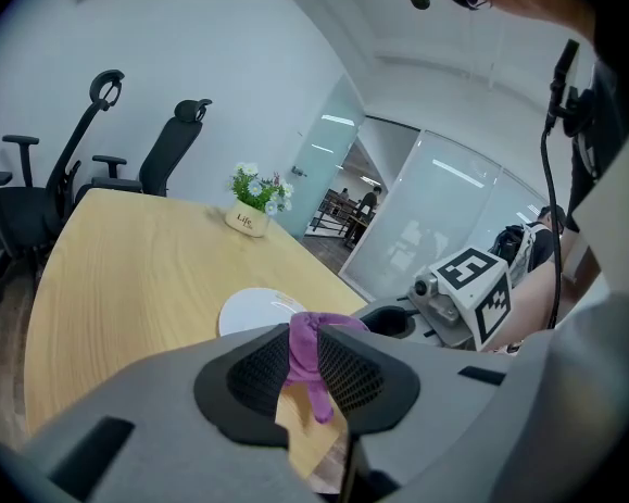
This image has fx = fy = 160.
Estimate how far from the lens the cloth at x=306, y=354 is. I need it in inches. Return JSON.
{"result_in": 5.6}

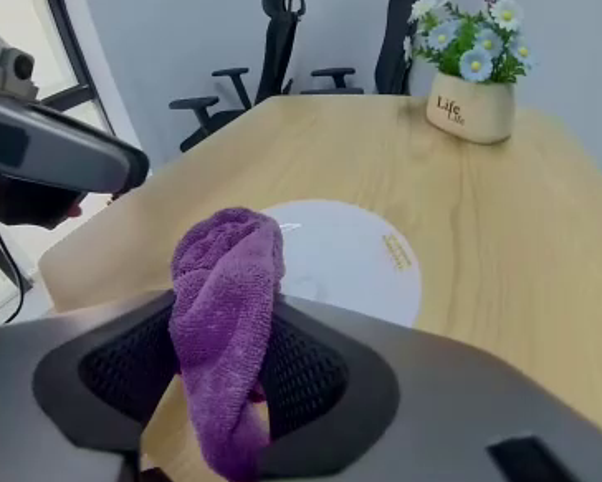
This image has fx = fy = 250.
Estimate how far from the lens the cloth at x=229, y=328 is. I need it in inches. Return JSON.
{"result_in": 3.3}

